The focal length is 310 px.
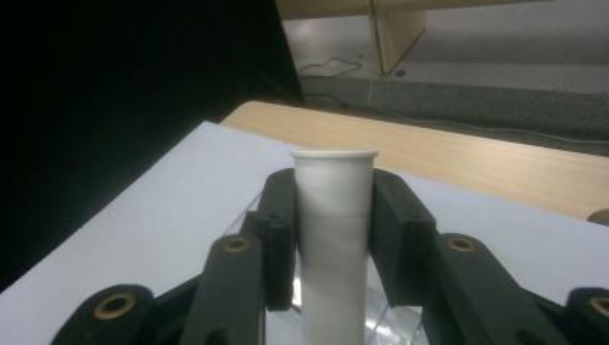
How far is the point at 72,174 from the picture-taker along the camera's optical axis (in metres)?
0.981

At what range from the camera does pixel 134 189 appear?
47.1 cm

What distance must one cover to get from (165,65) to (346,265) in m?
1.250

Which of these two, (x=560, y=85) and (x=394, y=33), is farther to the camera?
(x=394, y=33)

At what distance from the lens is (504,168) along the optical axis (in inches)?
12.77

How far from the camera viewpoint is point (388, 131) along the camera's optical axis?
42.2 centimetres

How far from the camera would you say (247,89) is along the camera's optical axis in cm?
146.9

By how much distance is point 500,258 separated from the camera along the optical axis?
244mm

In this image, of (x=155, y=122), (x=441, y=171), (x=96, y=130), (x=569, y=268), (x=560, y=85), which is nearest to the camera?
(x=569, y=268)

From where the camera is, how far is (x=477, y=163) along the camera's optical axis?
340mm

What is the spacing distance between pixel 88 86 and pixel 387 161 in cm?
100.2

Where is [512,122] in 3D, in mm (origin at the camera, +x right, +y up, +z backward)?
(846, 202, -1261)

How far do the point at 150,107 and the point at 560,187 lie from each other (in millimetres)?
1182

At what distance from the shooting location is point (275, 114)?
0.541 m

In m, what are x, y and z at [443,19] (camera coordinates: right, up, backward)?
(0.915, 1.007, -2.041)

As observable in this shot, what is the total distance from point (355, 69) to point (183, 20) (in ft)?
3.574

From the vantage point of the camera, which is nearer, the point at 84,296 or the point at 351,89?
the point at 84,296
